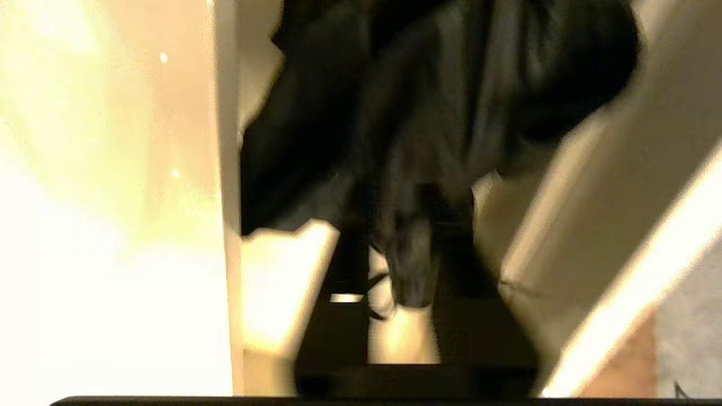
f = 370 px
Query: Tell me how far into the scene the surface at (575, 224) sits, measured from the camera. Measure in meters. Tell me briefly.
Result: The surface at (575, 224) is at a depth of 0.160m.
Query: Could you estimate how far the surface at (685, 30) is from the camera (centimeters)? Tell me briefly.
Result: The estimated depth of the surface at (685, 30) from the camera is 12.4cm.
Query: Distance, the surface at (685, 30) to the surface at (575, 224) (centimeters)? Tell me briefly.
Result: The surface at (575, 224) lies at a distance from the surface at (685, 30) of about 7.7cm.
